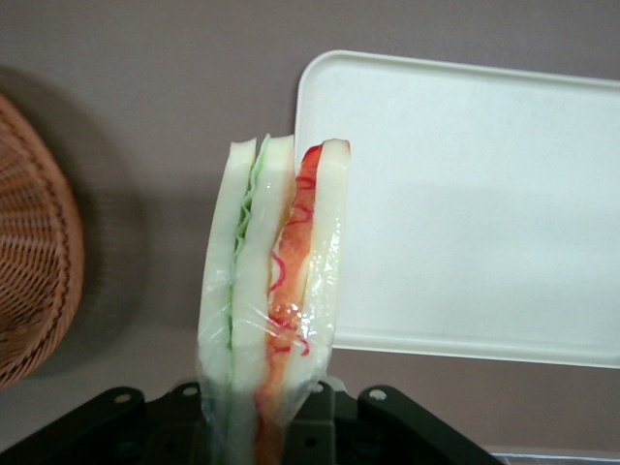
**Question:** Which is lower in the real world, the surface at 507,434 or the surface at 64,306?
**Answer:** the surface at 507,434

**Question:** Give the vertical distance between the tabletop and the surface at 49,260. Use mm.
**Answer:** roughly 15 mm

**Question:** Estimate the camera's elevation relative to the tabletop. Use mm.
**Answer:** roughly 344 mm

